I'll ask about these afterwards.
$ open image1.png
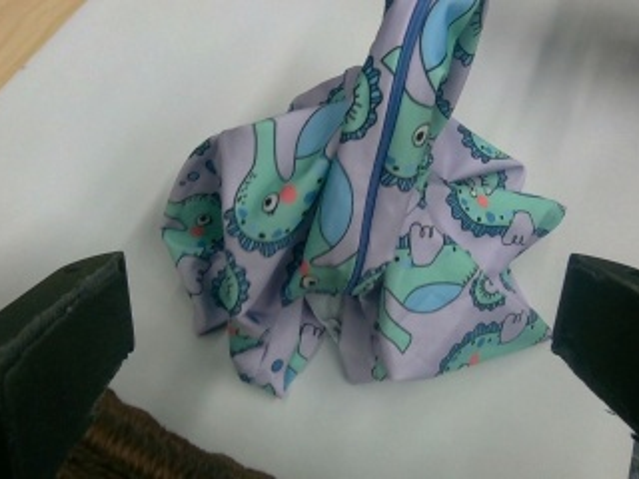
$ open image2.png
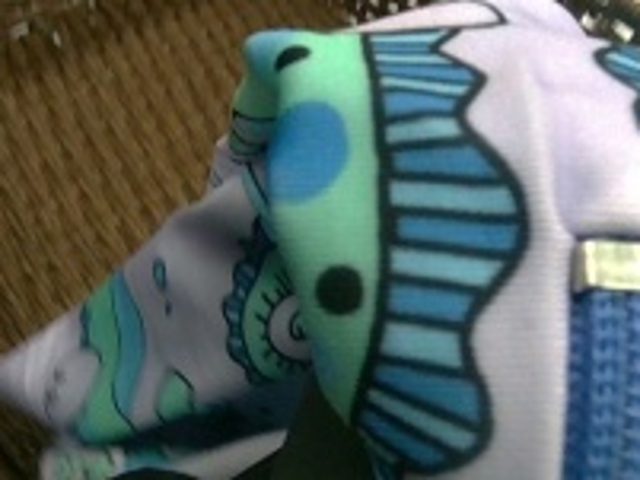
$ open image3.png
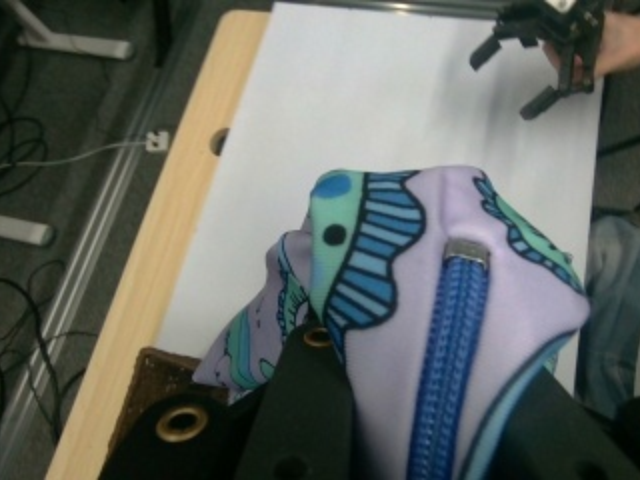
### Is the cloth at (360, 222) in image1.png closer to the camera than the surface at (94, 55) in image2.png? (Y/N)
Y

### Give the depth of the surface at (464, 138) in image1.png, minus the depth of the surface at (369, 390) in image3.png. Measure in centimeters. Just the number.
21.3

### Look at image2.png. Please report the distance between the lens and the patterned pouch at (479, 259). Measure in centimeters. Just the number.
6.1

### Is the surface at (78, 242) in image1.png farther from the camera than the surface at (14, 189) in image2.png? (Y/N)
N

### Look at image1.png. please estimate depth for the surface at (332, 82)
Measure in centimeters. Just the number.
24.3

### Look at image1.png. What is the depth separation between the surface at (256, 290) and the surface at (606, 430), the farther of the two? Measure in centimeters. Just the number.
8.7

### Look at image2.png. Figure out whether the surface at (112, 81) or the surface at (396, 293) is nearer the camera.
surface at (396, 293)

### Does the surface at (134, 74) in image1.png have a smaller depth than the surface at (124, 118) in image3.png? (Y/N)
Y

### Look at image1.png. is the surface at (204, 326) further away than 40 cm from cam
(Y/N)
N

